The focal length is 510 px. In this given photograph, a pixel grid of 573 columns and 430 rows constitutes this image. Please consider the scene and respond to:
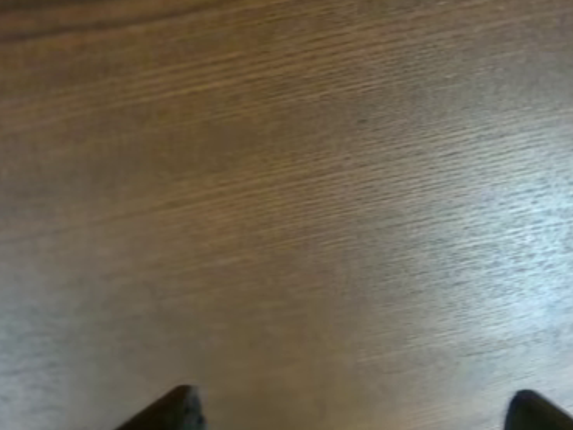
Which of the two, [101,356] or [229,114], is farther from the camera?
[101,356]

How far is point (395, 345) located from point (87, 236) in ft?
0.51

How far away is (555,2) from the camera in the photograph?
7.35 inches

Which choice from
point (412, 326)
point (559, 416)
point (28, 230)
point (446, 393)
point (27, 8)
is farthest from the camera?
point (446, 393)

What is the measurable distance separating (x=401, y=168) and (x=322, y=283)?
0.07 metres

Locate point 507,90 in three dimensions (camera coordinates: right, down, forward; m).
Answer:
(0.092, -0.052, 0.201)

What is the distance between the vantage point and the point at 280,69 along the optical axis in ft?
0.65

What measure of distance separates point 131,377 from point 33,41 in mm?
161

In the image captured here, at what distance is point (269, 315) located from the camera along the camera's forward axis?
0.25 metres

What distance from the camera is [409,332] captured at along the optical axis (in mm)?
254

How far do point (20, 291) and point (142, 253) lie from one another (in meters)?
0.06

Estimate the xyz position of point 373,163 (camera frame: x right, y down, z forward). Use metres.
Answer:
(0.038, -0.022, 0.215)

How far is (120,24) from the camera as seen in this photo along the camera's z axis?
193 millimetres

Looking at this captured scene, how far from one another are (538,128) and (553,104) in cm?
1.1

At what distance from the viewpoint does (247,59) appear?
7.79 inches

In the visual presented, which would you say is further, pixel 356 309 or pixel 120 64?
pixel 356 309

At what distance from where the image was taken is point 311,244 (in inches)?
9.13

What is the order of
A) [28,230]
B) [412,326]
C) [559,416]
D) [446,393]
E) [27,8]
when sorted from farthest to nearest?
[446,393] > [412,326] > [28,230] > [27,8] > [559,416]

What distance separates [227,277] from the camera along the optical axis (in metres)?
0.24

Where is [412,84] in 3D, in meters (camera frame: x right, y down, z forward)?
(0.051, -0.053, 0.201)

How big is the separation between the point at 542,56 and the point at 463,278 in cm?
10.8

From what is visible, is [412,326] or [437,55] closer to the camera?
[437,55]

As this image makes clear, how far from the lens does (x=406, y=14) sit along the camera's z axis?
19.0 centimetres
